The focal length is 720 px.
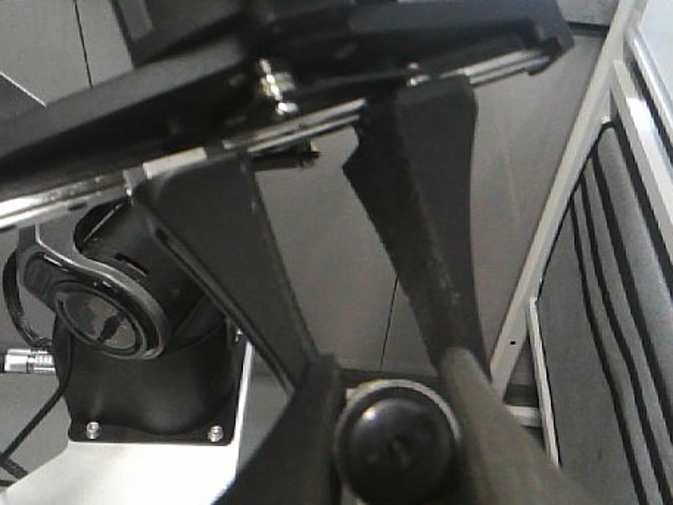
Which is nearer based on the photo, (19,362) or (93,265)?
(93,265)

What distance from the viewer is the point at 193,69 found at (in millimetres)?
144

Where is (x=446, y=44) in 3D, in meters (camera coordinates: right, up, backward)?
(0.025, 0.047, -0.161)

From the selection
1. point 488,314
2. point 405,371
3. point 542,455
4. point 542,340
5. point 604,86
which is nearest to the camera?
point 542,455

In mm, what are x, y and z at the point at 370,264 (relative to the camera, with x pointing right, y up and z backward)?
(50, -17, -1055)

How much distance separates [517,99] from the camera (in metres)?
0.826

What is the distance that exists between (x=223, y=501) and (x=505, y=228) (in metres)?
0.921

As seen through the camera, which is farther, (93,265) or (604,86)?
(604,86)

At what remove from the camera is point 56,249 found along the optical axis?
0.337 m

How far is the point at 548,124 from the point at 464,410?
806mm

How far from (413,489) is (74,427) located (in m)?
0.401

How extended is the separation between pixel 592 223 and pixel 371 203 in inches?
23.87

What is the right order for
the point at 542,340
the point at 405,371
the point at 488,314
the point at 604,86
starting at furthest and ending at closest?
the point at 405,371 → the point at 488,314 → the point at 542,340 → the point at 604,86

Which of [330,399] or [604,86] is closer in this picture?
[330,399]

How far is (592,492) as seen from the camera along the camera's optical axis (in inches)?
26.21

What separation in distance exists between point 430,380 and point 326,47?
7.7 cm

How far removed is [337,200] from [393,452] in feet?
2.929

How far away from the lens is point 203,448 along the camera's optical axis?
438mm

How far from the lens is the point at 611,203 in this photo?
694mm

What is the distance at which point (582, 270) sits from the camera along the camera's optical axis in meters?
0.745

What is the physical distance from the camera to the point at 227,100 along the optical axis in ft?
0.485

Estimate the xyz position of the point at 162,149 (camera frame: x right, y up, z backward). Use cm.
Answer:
(-3.5, 2.1, -14.9)

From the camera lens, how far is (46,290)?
36.1cm
